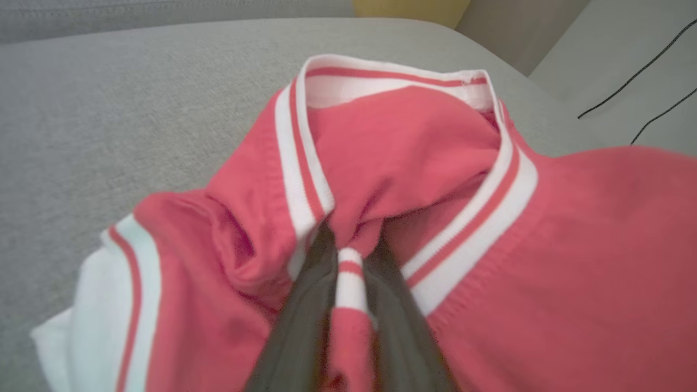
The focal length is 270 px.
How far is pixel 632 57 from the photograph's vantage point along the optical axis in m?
0.64

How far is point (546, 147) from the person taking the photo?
0.933 ft

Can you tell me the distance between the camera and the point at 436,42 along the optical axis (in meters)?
0.37

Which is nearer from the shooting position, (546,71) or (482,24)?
(482,24)

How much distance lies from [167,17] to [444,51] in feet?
1.19

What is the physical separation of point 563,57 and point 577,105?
146mm

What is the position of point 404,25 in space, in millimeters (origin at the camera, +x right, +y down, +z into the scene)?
(82, -267, 383)

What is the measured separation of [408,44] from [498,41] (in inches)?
19.70

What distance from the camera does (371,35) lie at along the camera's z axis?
0.32 metres

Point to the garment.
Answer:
(381,164)

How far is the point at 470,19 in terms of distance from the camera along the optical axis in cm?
67.8

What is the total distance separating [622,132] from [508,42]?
42.7 centimetres

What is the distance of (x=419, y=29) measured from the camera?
0.39 meters

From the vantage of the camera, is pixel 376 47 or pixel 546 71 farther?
pixel 546 71

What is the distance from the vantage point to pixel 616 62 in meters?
0.67

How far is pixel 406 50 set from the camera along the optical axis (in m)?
0.32

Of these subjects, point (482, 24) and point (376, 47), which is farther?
point (482, 24)

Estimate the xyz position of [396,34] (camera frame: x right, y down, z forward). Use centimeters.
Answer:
(6.3, -22.9, 34.5)
